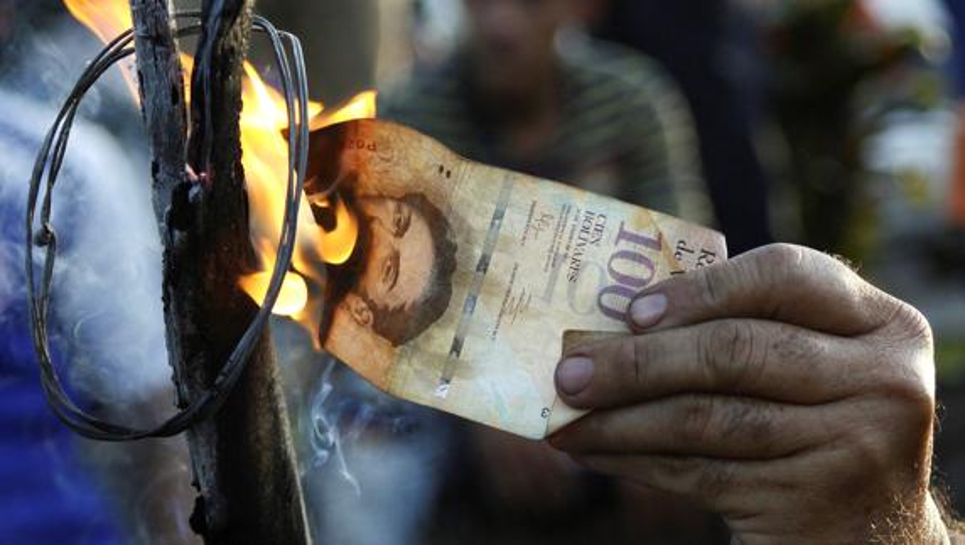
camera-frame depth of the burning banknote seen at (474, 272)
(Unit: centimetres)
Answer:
65.1 cm
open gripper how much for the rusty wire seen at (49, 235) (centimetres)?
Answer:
7.8 cm
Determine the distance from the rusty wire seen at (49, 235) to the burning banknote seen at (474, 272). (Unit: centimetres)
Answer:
13.4 cm
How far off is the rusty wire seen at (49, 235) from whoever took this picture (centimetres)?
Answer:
61.7 cm
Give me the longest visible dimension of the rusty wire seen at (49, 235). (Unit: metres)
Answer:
0.133 m
